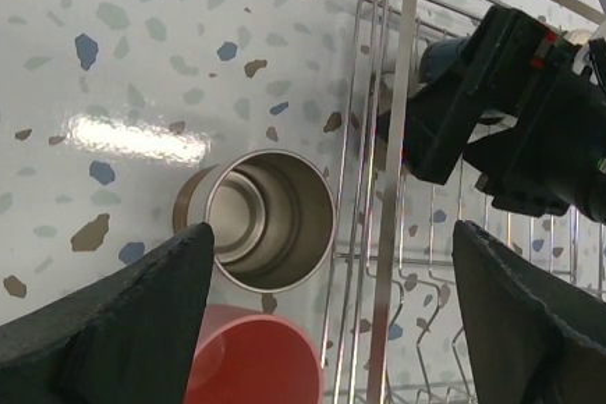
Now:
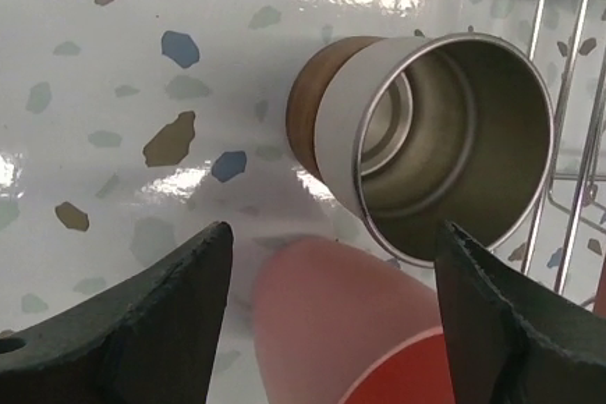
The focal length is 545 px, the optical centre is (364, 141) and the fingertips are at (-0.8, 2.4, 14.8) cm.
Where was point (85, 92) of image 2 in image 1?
[35, 200]
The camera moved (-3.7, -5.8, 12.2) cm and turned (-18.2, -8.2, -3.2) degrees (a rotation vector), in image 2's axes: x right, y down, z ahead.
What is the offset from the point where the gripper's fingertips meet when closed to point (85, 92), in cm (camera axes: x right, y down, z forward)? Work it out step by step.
In image 1: (35, 200)
Lens distortion: small
With the camera's turn undone = (35, 200) rotated by (18.2, 8.2, 3.2) degrees = (131, 11)
Shift in y = 11 − 92 = -81 px
Pixels from centre = 11 − 141 = -130 px
Depth = (focal length × move down − pixels from centre × move ahead) / shift = (545 × (-5.8) − (-130) × 12.2) / (-81) = (-3161 − (-1586)) / (-81) = -1575 / (-81) = 19.4 cm
Right of the camera = (x − centre x) × depth / focal length = (85 − 364) × 19.4 / 545 = -9.9 cm
Down from the camera = (y − centre y) × depth / focal length = (92 − 141) × 19.4 / 545 = -1.7 cm
Offset = (right, down, depth) − fingertips = (-9.9, -1.7, 19.4) − (-0.8, 2.4, 14.8) = (-9.1, -4.1, 4.6) cm
Is that point where the fingertips would close? no
